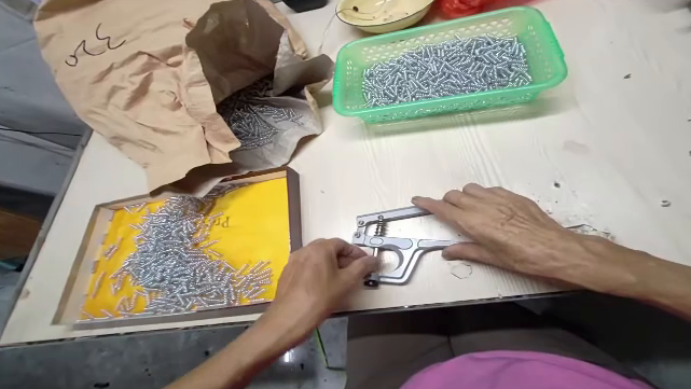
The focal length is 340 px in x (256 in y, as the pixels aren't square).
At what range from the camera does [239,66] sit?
1.546 ft

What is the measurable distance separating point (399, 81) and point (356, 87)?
0.067 metres

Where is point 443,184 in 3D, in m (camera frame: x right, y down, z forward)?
(0.115, -0.017, 0.396)

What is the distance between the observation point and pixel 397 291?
371mm

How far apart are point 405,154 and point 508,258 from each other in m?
0.212

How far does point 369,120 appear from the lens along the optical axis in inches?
17.53

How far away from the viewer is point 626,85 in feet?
1.191

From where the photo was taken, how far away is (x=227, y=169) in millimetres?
507

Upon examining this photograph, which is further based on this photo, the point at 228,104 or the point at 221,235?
the point at 228,104

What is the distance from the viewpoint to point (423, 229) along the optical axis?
0.385 meters

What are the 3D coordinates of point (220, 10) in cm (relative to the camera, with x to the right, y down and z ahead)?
(-14.0, -27.3, 35.7)

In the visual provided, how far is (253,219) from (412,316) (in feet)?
0.967

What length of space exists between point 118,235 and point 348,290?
41.7 centimetres

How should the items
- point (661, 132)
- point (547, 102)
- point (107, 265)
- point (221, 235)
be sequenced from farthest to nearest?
1. point (107, 265)
2. point (221, 235)
3. point (547, 102)
4. point (661, 132)

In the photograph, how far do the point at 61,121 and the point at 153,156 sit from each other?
88.0 centimetres

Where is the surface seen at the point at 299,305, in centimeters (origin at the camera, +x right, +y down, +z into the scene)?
(-3.4, 11.0, 27.8)

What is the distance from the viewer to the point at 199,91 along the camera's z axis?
1.260ft

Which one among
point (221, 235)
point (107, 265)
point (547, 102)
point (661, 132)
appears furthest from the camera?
point (107, 265)

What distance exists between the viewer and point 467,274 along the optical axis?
1.150 ft

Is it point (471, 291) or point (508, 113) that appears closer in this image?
point (471, 291)

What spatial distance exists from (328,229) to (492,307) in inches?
11.92

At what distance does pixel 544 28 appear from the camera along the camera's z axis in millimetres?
362
